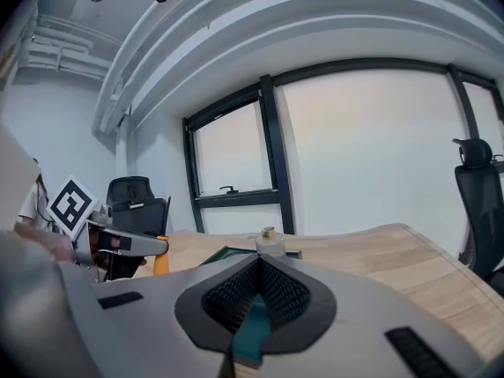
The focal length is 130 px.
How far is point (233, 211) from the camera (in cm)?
107.2
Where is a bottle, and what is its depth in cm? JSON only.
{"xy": [270, 243], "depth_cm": 26.4}
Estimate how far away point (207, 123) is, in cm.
107.3
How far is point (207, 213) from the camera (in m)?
1.184
